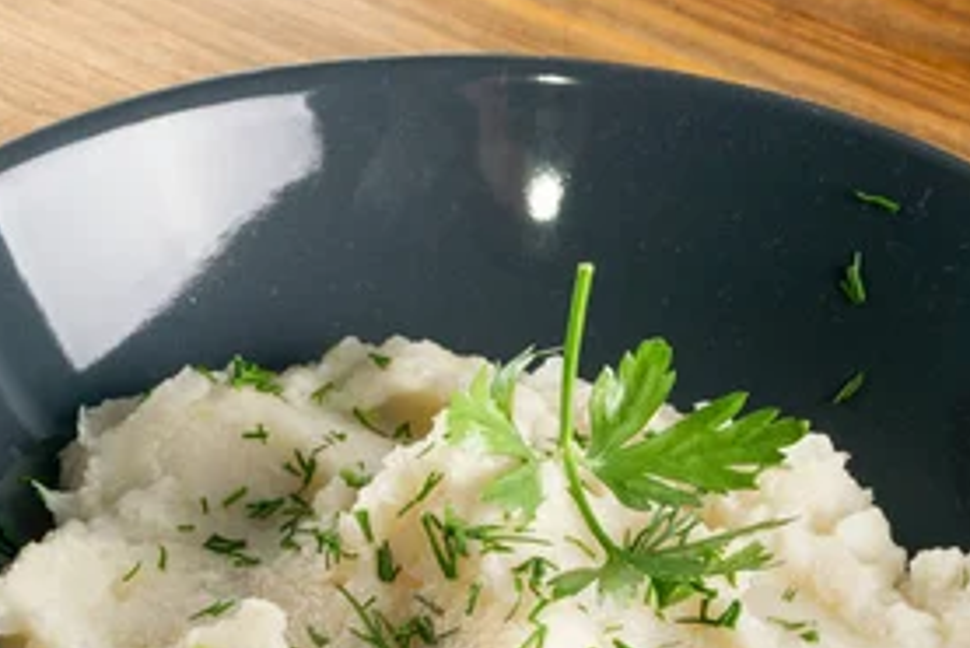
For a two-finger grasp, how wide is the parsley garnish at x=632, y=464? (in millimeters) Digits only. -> 46
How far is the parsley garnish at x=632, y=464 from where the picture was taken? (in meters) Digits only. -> 0.490
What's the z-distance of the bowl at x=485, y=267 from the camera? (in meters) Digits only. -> 0.554
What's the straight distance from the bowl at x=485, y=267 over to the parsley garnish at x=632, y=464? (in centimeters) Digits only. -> 7.5
